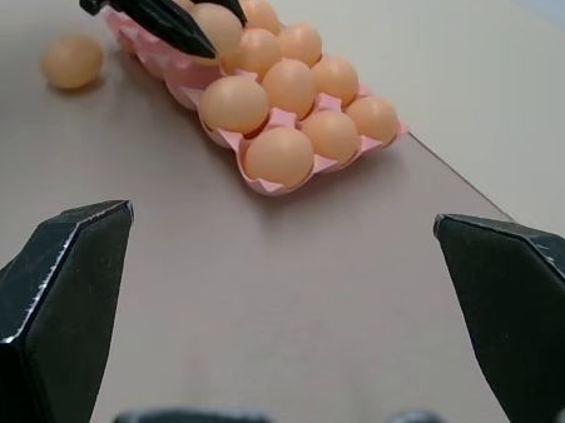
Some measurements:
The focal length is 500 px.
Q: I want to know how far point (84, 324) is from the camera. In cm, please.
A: Its depth is about 7.2cm.
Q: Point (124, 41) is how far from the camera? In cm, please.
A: About 36.5cm.
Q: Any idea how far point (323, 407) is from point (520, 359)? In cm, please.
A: My estimate is 16.3cm.
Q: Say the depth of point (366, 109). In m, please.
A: Its depth is about 0.345m.
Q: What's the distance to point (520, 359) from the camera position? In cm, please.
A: Roughly 7.8cm.
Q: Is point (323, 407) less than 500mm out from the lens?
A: Yes.
